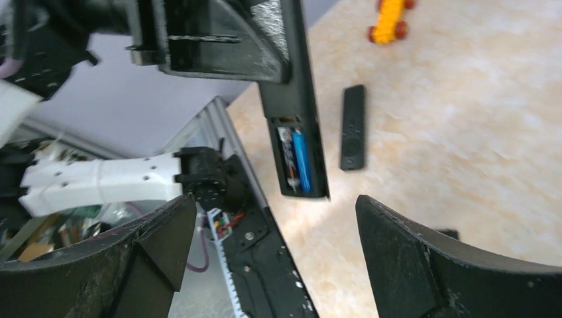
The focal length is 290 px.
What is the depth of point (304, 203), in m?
0.472
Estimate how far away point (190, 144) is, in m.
0.716
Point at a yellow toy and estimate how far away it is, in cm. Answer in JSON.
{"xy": [389, 30], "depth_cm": 47.0}
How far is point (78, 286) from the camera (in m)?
0.062
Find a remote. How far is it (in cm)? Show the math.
Location: (352, 157)
Opposite edges: (342, 127), (364, 128)
Apparent size = sqrt((364 - 342)**2 + (128 - 127)**2) = 22 px
Physical size ~ 3.6 cm
Distance from the camera = focal length * physical size / apparent size = 290 * 3.6 / 22 = 47.5 cm
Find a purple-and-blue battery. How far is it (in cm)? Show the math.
Location: (299, 145)
Opposite edges: (296, 128), (309, 192)
Apparent size = sqrt((309 - 296)**2 + (192 - 128)**2) = 65 px
Physical size ~ 4.5 cm
Distance from the camera = focal length * physical size / apparent size = 290 * 4.5 / 65 = 20.1 cm
